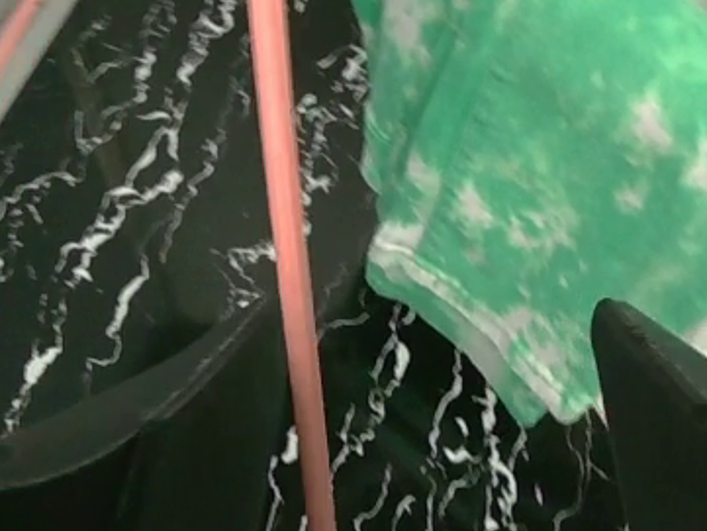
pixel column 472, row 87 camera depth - 307 mm.
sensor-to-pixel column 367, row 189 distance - 620 mm.
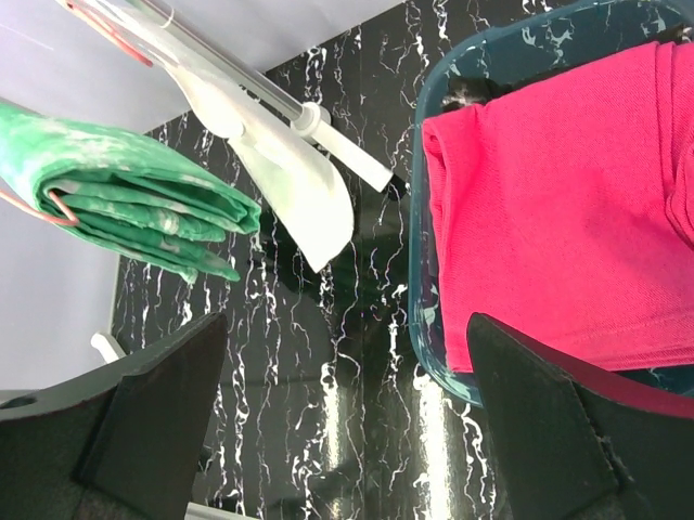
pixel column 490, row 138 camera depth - 392 mm.
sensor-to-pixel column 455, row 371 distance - 378 mm.
